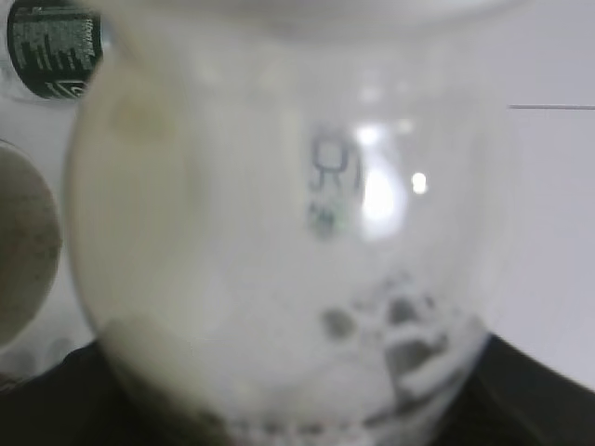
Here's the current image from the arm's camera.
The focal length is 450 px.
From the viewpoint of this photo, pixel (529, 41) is 36.3 centimetres away.
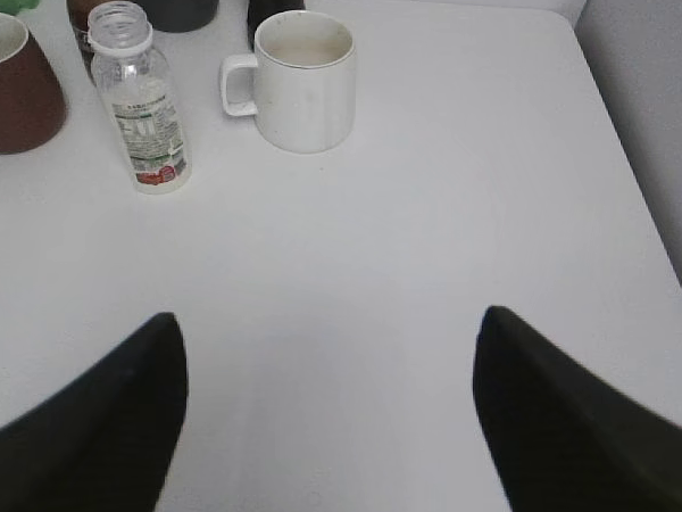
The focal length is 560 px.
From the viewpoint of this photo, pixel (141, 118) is 37.9 centimetres away.
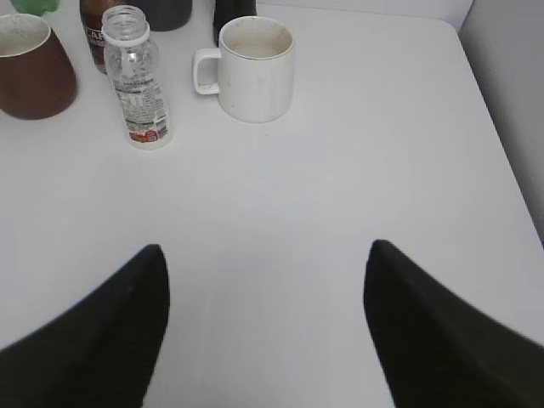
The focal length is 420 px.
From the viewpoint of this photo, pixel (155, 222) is 39.3 centimetres away.
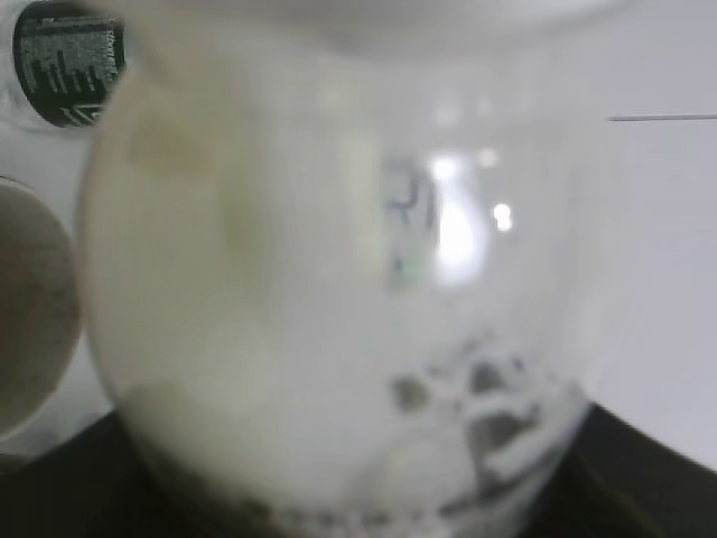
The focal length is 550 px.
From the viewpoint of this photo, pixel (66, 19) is 23.6 centimetres away.
